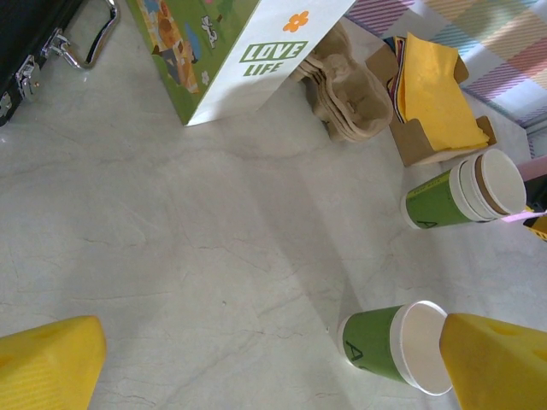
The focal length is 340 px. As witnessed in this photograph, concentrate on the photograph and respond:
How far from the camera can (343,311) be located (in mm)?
424

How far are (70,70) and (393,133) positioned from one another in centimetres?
47.7

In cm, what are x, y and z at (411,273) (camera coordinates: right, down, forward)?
(21.4, 10.1, 50.0)

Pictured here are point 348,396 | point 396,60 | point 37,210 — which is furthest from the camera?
point 396,60

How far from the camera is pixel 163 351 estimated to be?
31.5 centimetres

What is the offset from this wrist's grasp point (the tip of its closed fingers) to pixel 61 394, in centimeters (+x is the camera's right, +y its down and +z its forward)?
(-4.8, 0.8, -1.7)

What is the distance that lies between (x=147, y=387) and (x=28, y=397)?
0.274 metres

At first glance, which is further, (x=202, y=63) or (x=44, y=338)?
(x=202, y=63)

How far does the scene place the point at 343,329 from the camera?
1.336 feet

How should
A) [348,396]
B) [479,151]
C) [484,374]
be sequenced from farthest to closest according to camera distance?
[479,151] → [348,396] → [484,374]

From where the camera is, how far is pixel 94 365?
0.293ft

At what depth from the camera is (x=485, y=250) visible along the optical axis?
0.607m

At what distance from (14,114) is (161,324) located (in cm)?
24.2

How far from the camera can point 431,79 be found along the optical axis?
1.996 feet

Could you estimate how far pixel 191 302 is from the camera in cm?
34.0

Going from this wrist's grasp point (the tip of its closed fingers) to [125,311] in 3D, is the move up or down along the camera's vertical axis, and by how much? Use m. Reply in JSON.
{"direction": "down", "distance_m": 0.063}

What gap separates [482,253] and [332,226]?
33.9cm

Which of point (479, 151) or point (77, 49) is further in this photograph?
point (479, 151)

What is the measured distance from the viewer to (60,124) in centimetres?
32.8

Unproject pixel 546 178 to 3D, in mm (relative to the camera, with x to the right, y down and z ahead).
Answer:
(412, -40, 493)

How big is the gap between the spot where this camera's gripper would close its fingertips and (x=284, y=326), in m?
0.305

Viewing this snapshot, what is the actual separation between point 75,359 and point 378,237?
45.8 centimetres

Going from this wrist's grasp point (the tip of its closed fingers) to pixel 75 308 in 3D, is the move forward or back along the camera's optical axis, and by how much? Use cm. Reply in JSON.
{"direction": "forward", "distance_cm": 19.9}

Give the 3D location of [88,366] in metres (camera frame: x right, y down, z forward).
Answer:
(-0.047, 0.042, 0.086)

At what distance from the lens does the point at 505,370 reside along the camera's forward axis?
0.227 feet

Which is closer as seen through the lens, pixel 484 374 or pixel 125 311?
pixel 484 374

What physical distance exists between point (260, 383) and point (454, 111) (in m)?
0.574
